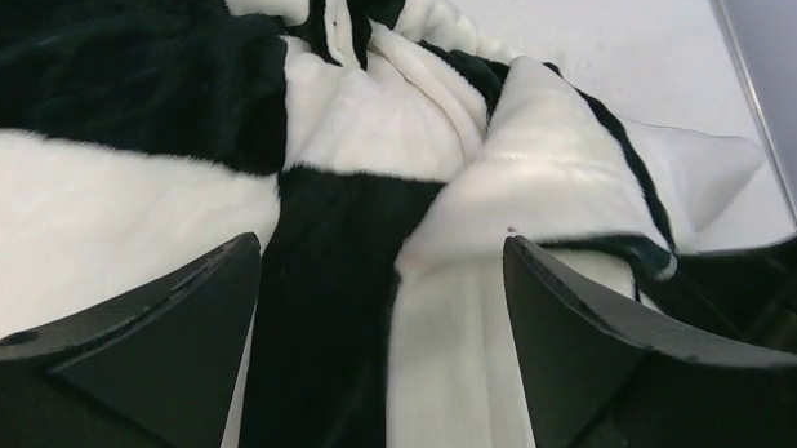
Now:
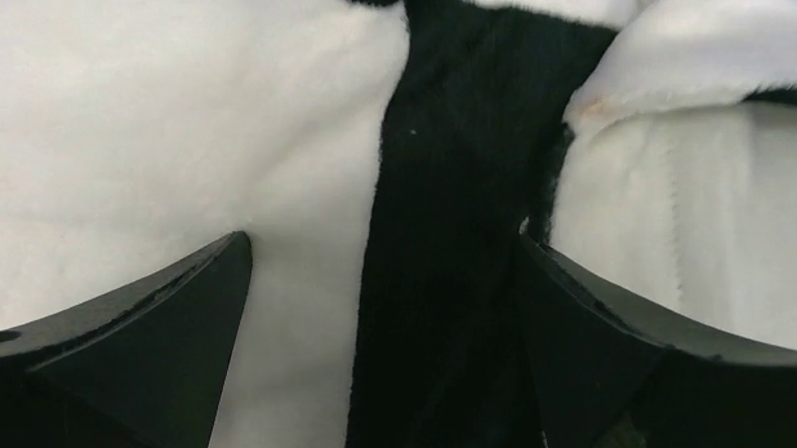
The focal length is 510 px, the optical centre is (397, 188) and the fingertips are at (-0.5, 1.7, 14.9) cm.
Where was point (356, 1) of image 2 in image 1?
[239, 171]
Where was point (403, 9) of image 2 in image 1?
[276, 180]
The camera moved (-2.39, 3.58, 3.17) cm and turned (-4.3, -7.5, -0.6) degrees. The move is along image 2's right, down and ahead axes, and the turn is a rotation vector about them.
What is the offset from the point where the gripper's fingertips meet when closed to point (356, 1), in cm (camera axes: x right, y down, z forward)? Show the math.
In image 1: (239, 171)
Lens distortion: small
Corrected for the turn = (239, 171) rotated by (4.3, 7.5, 0.6) degrees = (309, 132)
Shift in y = 132 − 1 = 131 px
Pixels from centre = 132 − 188 = -56 px
Depth = (focal length × move down − pixels from centre × move ahead) / shift = (510 × 3.58 − (-56) × 3.17) / 131 = (1825.8 − (-177.52)) / 131 = 2003.32 / 131 = 15.3 cm
Right of the camera = (x − centre x) × depth / focal length = (356 − 397) × 15.3 / 510 = -1.2 cm
Down from the camera = (y − centre y) × depth / focal length = (1 − 188) × 15.3 / 510 = -5.6 cm
Offset = (right, down, depth) − fingertips = (-1.2, -5.6, 15.3) − (-0.5, 1.7, 14.9) = (-0.7, -7.3, 0.4) cm
Between the fingers? no
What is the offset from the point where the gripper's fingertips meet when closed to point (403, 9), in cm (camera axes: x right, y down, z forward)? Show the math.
In image 1: (276, 180)
Lens distortion: small
Corrected for the turn = (276, 180) rotated by (4.3, 7.5, 0.6) degrees = (345, 141)
Shift in y = 141 − 9 = 132 px
Pixels from centre = 141 − 188 = -47 px
Depth = (focal length × move down − pixels from centre × move ahead) / shift = (510 × 3.58 − (-47) × 3.17) / 132 = (1825.8 − (-148.99)) / 132 = 1974.79 / 132 = 15.0 cm
Right of the camera = (x − centre x) × depth / focal length = (403 − 397) × 15.0 / 510 = 0.2 cm
Down from the camera = (y − centre y) × depth / focal length = (9 − 188) × 15.0 / 510 = -5.3 cm
Offset = (right, down, depth) − fingertips = (0.2, -5.3, 15.0) − (-0.5, 1.7, 14.9) = (0.7, -7.0, 0.1) cm
Between the fingers? no
